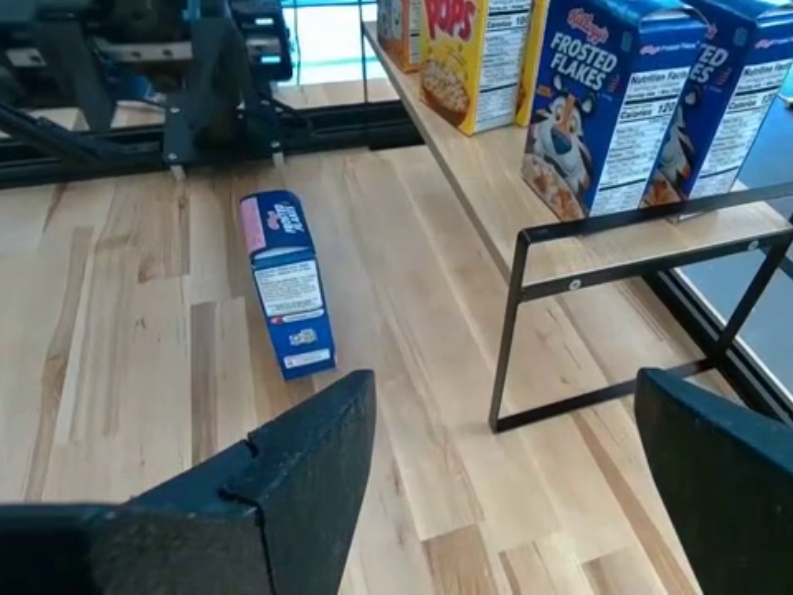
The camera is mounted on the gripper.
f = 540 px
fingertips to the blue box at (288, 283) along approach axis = 22.9 cm
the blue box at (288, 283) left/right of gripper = left
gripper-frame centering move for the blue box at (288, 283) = left by 12.3 cm, then down by 5.6 cm
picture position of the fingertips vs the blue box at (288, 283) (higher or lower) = lower
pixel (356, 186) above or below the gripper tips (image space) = above
